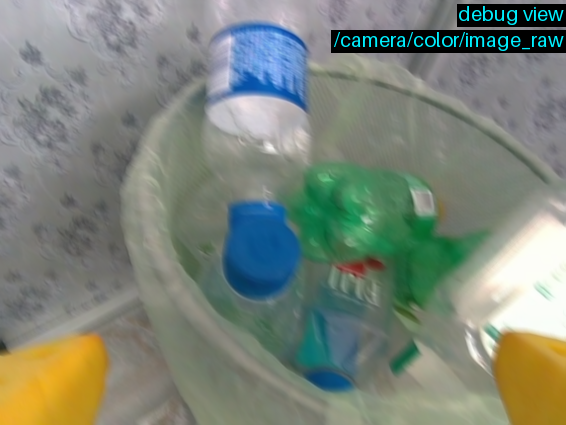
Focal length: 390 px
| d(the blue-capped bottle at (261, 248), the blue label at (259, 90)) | 8.3 centimeters |
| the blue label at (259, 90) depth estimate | 19.7 centimeters |
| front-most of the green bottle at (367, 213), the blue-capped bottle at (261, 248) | The blue-capped bottle |
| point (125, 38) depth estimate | 27.3 centimeters |
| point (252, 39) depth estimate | 20.3 centimeters |
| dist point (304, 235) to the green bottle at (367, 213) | 3.9 centimeters |
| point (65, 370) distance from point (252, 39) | 17.6 centimeters |
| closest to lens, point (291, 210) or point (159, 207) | Point (159, 207) |
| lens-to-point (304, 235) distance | 22.9 centimeters |
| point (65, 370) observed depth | 8.0 centimeters |
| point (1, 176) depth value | 27.9 centimeters |
